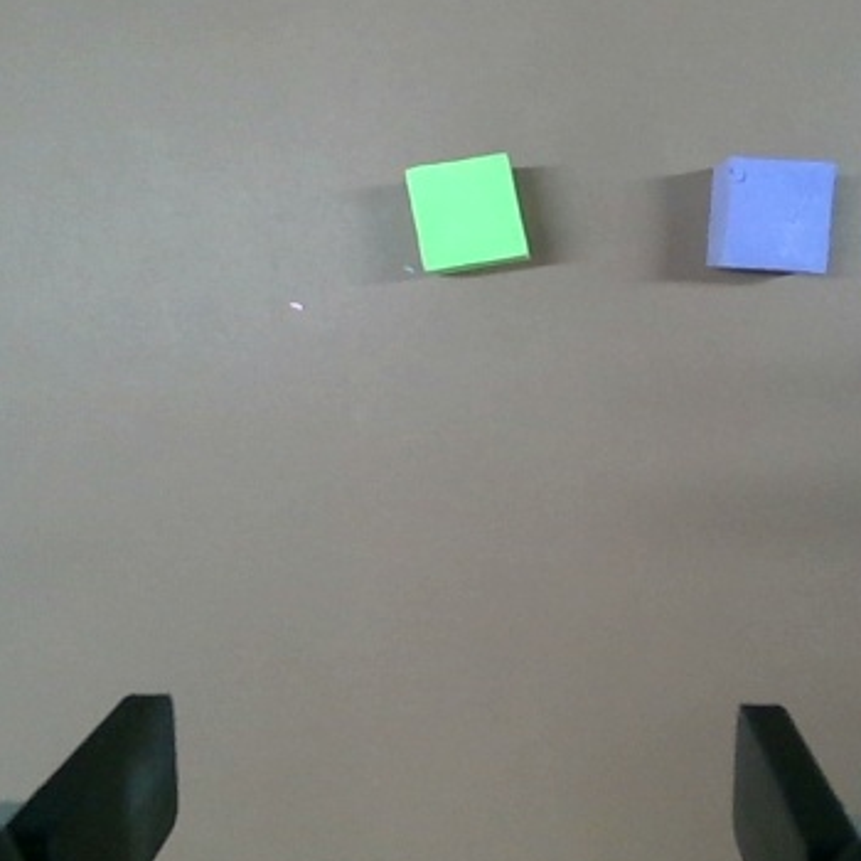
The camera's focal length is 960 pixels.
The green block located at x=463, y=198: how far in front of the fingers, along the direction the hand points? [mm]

387 mm

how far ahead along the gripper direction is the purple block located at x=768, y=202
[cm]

39 cm

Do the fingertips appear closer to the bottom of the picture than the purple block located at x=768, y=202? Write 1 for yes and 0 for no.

1

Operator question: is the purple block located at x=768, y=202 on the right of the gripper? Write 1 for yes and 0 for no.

1

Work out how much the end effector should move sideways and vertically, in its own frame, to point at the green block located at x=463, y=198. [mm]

20 mm left; 138 mm up

